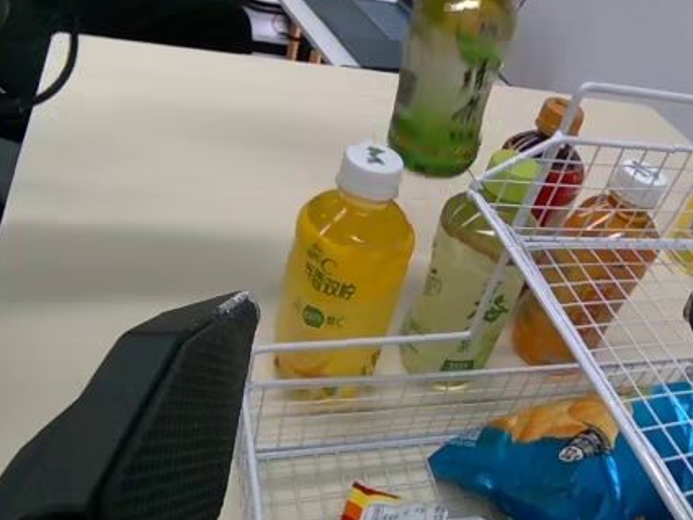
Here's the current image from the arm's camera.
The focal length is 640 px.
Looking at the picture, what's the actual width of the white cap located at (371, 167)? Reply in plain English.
About 2.8 cm.
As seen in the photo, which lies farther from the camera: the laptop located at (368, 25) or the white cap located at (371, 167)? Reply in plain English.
It's the laptop.
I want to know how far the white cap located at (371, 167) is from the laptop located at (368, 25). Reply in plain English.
100.5 cm or so.
